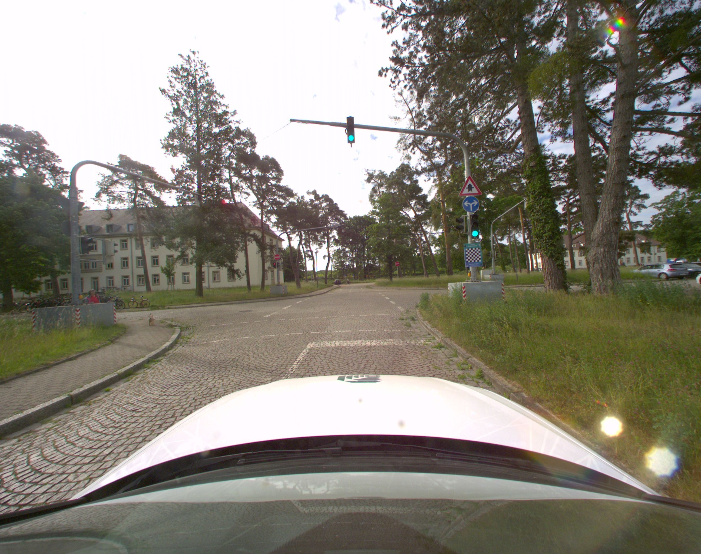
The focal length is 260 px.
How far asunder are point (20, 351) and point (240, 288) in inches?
1476

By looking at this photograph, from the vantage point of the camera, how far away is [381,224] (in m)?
36.8

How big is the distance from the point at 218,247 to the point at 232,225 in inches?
94.9

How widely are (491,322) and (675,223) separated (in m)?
107

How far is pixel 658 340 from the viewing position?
4069 millimetres

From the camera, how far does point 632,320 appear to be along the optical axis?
538cm

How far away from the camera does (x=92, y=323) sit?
817 cm

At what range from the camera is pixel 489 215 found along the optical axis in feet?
123

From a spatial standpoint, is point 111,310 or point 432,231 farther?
point 432,231

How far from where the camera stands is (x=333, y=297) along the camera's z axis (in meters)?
20.4

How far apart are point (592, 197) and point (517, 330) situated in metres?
7.76

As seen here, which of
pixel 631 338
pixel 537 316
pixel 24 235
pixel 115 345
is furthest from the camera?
pixel 24 235

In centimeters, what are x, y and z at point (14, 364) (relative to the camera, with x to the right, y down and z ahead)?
(-652, 167, 501)

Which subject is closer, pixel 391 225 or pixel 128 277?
pixel 391 225

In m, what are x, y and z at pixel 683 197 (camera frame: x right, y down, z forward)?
(67.89, -15.85, 54.21)

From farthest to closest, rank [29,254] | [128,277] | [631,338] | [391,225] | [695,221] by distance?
1. [695,221]
2. [128,277]
3. [391,225]
4. [29,254]
5. [631,338]

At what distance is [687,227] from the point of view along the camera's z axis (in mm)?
70331

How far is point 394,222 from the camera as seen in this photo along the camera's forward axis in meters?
38.0

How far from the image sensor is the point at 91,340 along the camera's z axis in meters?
7.34

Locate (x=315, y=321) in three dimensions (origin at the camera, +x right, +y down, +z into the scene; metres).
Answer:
(-1.46, 1.64, 9.50)

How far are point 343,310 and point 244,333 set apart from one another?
4853 millimetres

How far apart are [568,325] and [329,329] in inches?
222
